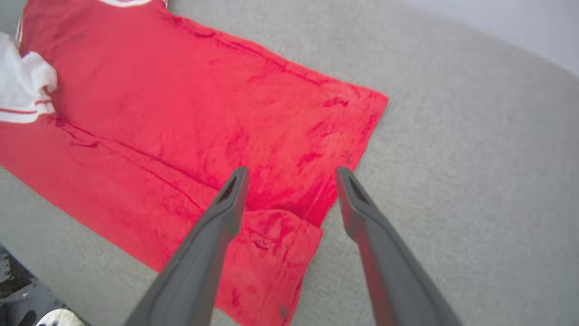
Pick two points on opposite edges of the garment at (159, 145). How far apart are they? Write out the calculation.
Actual size ≈ 24.0 cm
Edges: (116, 244), (212, 28)
Size in the image = √((212 - 116)² + (244 - 28)²) = 236 px
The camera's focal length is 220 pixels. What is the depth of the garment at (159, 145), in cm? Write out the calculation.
Distance from the camera = focal length × actual size / size in the image = 220 × 24.0 / 236 = 22.4 cm
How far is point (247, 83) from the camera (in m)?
0.224
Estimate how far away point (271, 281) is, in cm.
16.2
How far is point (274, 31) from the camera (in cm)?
25.4
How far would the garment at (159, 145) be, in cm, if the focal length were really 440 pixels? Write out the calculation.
Distance from the camera = focal length × actual size / size in the image = 440 × 24.0 / 236 = 44.7 cm
